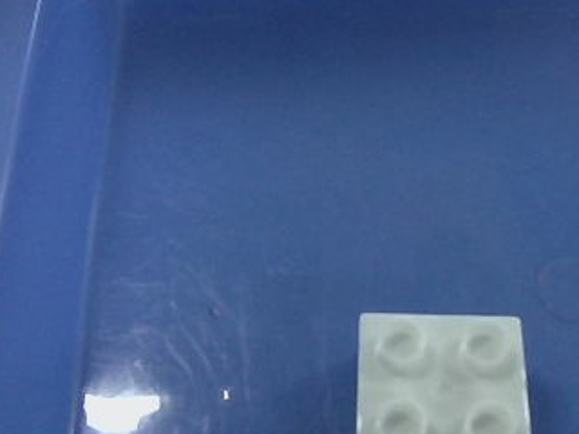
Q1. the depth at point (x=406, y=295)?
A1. 19.0 centimetres

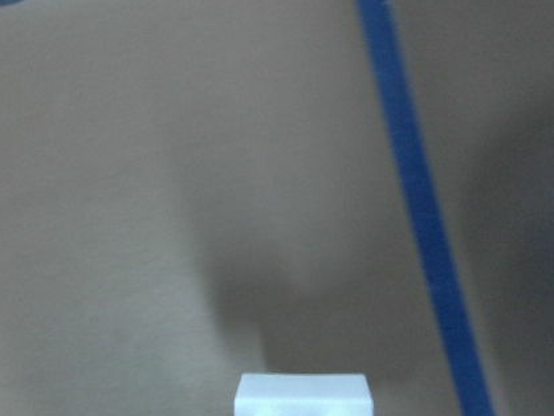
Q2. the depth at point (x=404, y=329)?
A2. 20.3 centimetres

